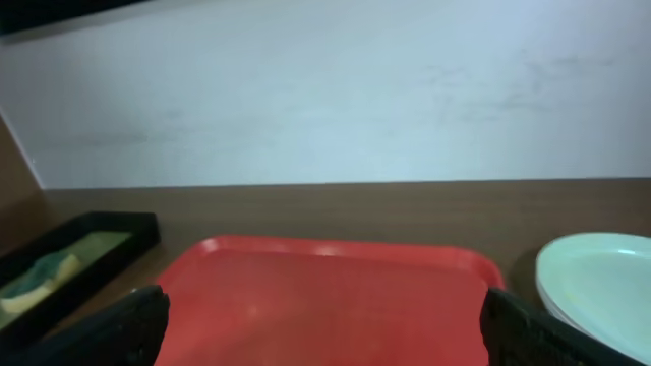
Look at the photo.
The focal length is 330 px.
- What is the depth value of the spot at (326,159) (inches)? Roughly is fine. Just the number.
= 26
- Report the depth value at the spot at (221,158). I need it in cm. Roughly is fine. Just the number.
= 73
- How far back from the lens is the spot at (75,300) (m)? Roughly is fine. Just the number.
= 0.42
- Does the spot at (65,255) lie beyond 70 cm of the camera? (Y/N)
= N
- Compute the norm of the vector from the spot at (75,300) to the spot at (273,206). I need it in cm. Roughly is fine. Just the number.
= 32
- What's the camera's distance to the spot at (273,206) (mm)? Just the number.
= 615
